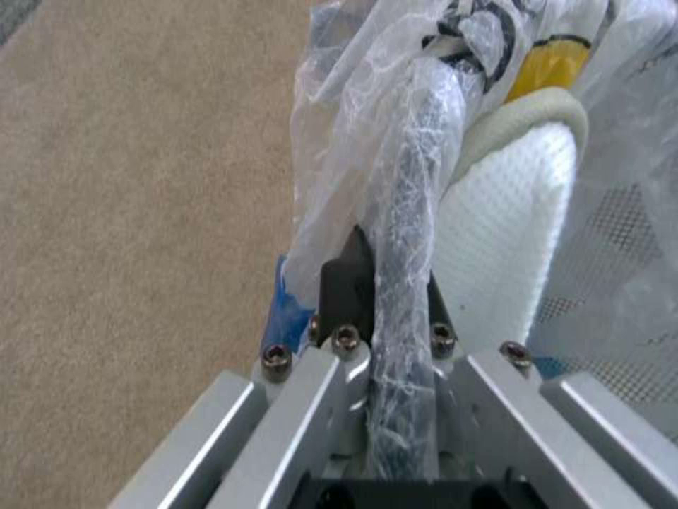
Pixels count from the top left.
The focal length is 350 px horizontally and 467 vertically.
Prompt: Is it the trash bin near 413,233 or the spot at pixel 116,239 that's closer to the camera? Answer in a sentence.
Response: Looking at the trash bin near 413,233 and the spot at pixel 116,239, what sits nearer the lens is the trash bin near 413,233.

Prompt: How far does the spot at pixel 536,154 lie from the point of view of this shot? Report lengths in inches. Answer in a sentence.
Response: Relative to the camera, the spot at pixel 536,154 sits at a depth of 5.0in.

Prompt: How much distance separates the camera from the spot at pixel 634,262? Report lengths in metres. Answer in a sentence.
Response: The depth of the spot at pixel 634,262 is 0.188m.

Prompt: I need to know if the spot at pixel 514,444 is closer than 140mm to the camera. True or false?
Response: true

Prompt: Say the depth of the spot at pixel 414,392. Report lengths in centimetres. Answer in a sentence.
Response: The spot at pixel 414,392 appears at a camera distance of 8.6cm.

